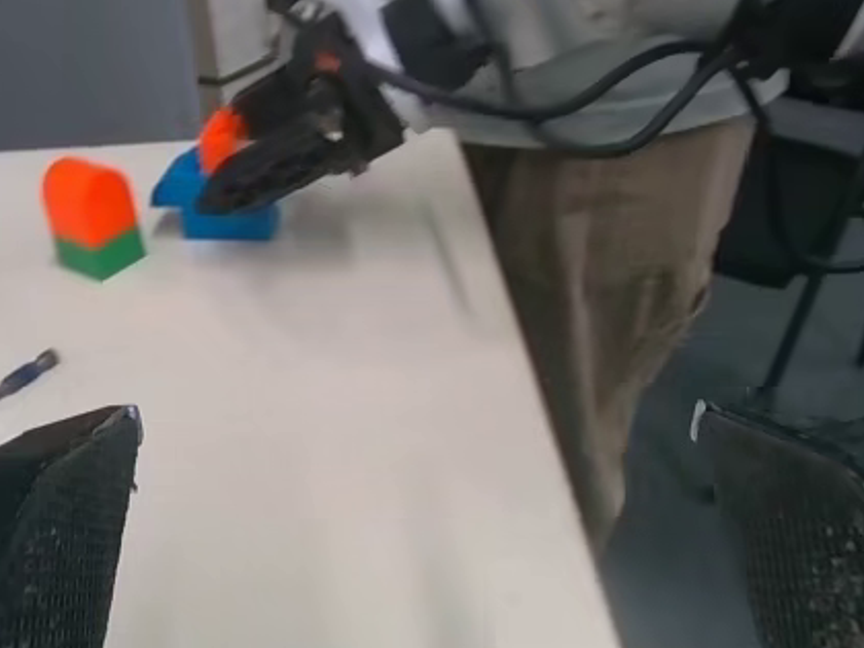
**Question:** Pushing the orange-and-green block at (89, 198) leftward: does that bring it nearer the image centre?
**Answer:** no

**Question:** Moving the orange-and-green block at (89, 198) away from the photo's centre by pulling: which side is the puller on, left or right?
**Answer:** left

